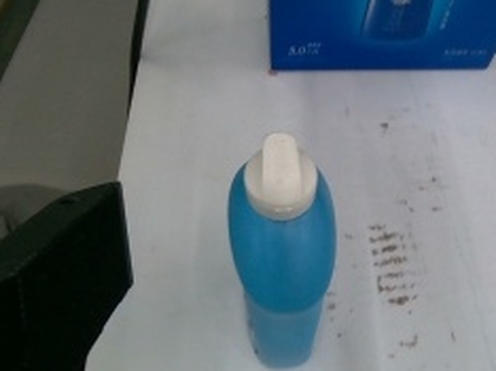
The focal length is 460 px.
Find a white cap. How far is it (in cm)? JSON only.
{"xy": [280, 168], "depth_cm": 19.8}
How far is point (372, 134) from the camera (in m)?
0.46
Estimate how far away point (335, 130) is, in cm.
46.5
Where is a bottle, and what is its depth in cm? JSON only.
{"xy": [280, 200], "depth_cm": 19.9}
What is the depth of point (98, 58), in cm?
142.9
